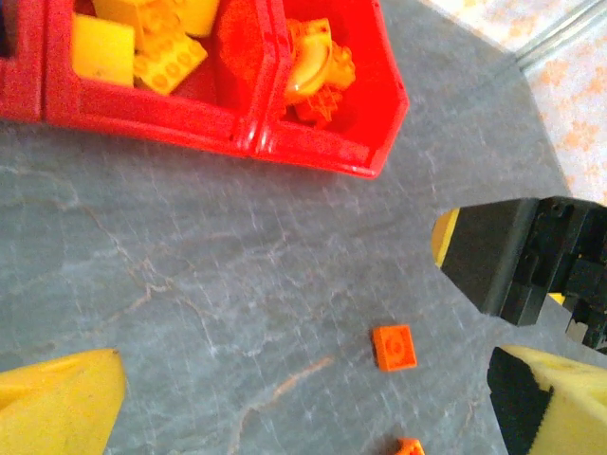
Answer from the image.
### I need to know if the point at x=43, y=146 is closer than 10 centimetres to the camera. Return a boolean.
false

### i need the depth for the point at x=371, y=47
The depth is 32.4 centimetres.

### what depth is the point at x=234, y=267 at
25.6 centimetres or so.

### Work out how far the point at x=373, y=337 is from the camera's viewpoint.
29.5 centimetres from the camera.

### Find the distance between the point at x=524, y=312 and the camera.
Approximately 17.2 centimetres.

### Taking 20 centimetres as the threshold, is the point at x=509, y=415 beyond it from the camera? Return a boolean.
false

